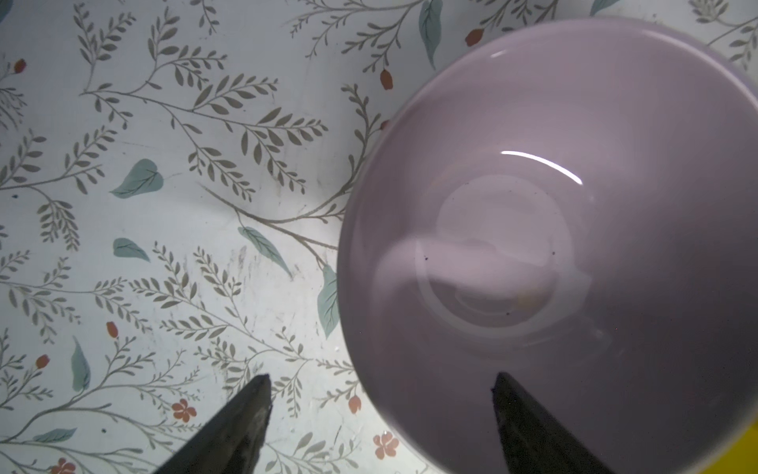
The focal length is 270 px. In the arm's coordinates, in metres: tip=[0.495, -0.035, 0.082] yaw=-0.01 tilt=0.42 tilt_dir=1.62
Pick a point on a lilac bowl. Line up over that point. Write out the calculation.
Lilac bowl: at (548, 242)
Where the gripper would land: (377, 391)
Gap right in the image ≈ 0.091 m
Gap up in the image ≈ 0.046 m
Image right, in the arm's axes = (cos(yaw), sin(yaw)) = (cos(-0.01), sin(-0.01)) = (1.000, -0.010)
Image up, in the arm's axes = (-sin(yaw), cos(yaw)) = (0.010, 1.000)
Move = gap right × image right + gap up × image up = 0.091 × (1.000, -0.010) + 0.046 × (0.010, 1.000) = (0.091, 0.045) m
Goal = tip + move = (0.495, -0.035) + (0.091, 0.045) = (0.586, 0.010) m
Distance to move = √(0.091² + 0.045²) = 0.102 m
Lined up before the move (within 0.02 m)? 0.102 ≥ 0.02, so no
